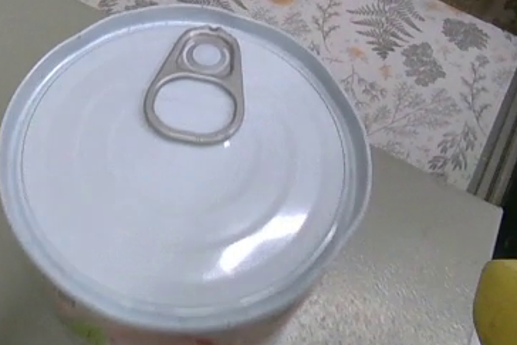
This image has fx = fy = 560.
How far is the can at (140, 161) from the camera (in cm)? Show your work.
Physical span: about 6.8 cm
Opposite edges: (25, 80), (313, 283)
Span in pixels = sqrt((313 - 25)^2 + (283 - 80)^2) = 352 px
Depth = focal length * physical span / span in pixels = 560 * 6.8 / 352 = 10.8 cm
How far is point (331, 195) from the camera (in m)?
0.107
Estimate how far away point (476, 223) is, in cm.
17.3
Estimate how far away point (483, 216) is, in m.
0.175
